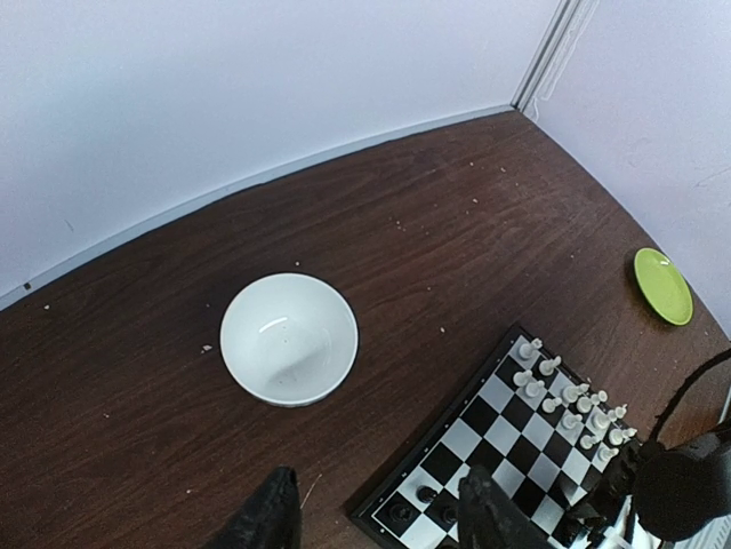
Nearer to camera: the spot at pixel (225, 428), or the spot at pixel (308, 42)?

The spot at pixel (225, 428).

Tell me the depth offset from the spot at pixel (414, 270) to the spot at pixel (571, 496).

-13.1 centimeters.

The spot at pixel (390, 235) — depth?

48.0 centimeters.

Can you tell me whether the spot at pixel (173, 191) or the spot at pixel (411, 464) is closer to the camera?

The spot at pixel (411, 464).

